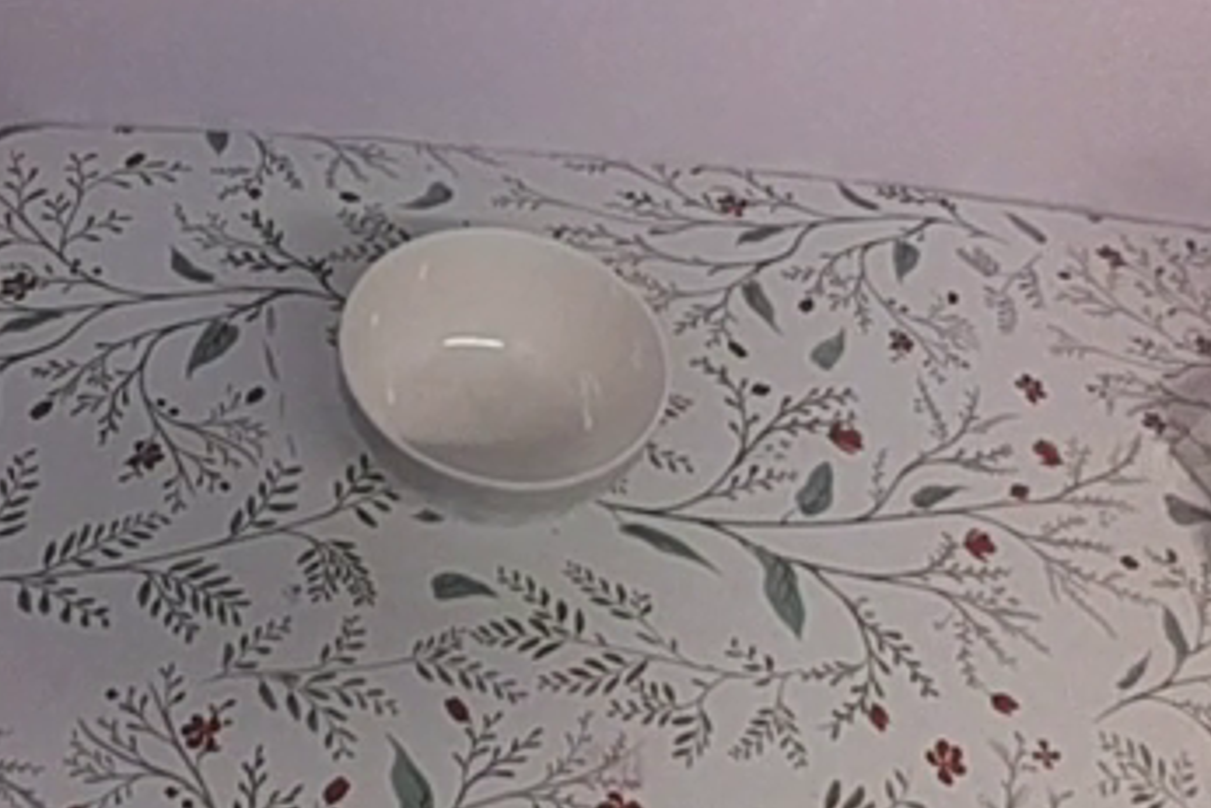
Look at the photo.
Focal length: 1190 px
For the bowl at column 498, row 355, the width is 11.4 cm.
